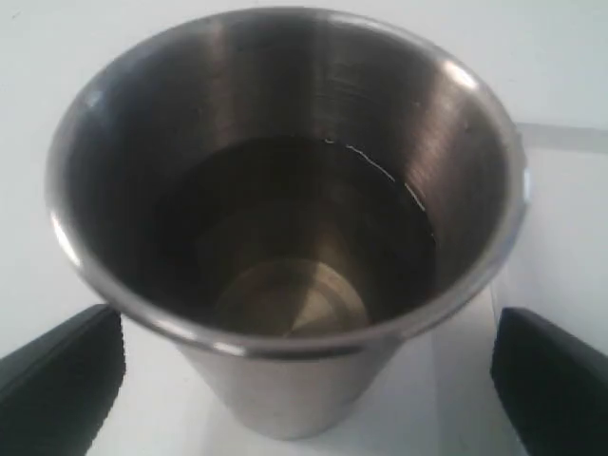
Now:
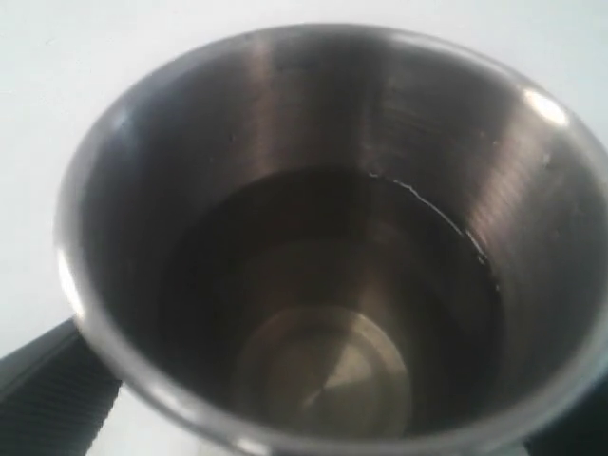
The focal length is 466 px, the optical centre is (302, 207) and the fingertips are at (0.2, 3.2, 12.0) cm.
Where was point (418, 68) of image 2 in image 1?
[359, 47]
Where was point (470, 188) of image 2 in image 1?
[409, 150]
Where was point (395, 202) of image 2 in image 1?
[346, 165]
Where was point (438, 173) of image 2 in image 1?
[382, 138]
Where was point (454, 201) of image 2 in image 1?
[396, 162]
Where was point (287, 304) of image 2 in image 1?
[258, 261]
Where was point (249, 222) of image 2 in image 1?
[218, 188]
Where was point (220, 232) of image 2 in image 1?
[192, 197]
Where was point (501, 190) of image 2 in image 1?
[433, 151]
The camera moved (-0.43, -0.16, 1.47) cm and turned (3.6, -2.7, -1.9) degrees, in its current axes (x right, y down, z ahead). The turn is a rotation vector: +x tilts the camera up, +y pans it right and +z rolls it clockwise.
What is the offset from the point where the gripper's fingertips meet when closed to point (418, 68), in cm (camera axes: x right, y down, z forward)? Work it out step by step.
Same point in image 1: (359, 47)
Lens distortion: small
Corrected for the turn = (359, 47) rotated by (-3.6, 2.7, 1.9) degrees = (385, 80)
Disparity in x = 385 - 418 = -33 px
Pixels from centre = 385 - 302 = 83 px
Depth = (focal length × move right - pixels from centre × move ahead) / disparity = (466 × (-0.43) - 83 × 1.47) / (-33) = (-200.38 - 122.01) / (-33) = -322.39 / (-33) = 9.8 cm
Right of the camera = (x - centre x) × depth / focal length = (418 - 302) × 9.8 / 466 = 2.4 cm
Down from the camera = (y - centre y) × depth / focal length = (68 - 207) × 9.8 / 466 = -2.9 cm
Offset = (right, down, depth) - fingertips = (2.4, -2.9, 9.8) - (0.2, 3.2, 12.0) = (2.2, -6.1, -2.2) cm
Is that point where the fingertips would close? no
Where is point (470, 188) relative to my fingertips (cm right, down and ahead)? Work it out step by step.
Same point in image 1: (409, 150)
Lens distortion: small
Corrected for the turn = (409, 150) rotated by (-3.6, 2.7, 1.9) degrees = (433, 183)
Disparity in x = 433 - 470 = -37 px
Pixels from centre = 433 - 302 = 131 px
Depth = (focal length × move right - pixels from centre × move ahead) / disparity = (466 × (-0.43) - 131 × 1.47) / (-37) = (-200.38 - 192.57) / (-37) = -392.95 / (-37) = 10.6 cm
Right of the camera = (x - centre x) × depth / focal length = (470 - 302) × 10.6 / 466 = 3.8 cm
Down from the camera = (y - centre y) × depth / focal length = (188 - 207) × 10.6 / 466 = -0.4 cm
Offset = (right, down, depth) - fingertips = (3.8, -0.4, 10.6) - (0.2, 3.2, 12.0) = (3.6, -3.6, -1.4) cm
Is that point where the fingertips would close? no
